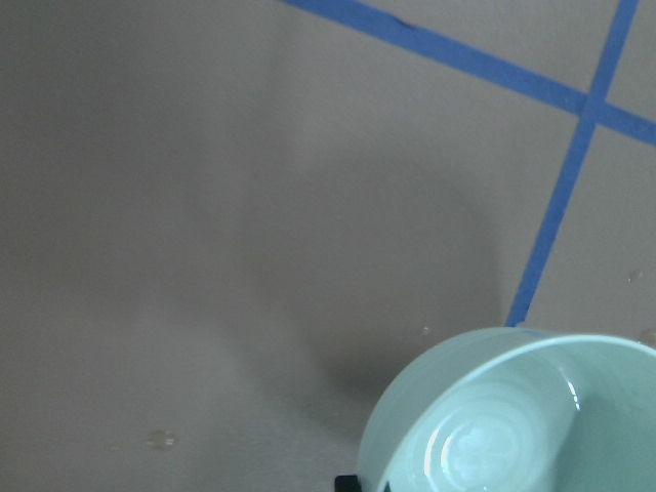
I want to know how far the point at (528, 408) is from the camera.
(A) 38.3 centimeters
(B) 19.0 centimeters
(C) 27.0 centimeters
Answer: B
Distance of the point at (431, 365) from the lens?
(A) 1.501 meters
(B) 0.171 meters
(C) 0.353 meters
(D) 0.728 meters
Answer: B
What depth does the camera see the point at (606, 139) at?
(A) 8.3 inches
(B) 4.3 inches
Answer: A
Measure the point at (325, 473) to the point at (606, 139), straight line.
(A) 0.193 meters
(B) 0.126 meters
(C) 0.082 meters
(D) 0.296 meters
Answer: A
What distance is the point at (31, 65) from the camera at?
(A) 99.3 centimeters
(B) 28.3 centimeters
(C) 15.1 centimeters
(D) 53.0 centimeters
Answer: C
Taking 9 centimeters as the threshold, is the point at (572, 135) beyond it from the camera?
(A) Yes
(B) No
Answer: A
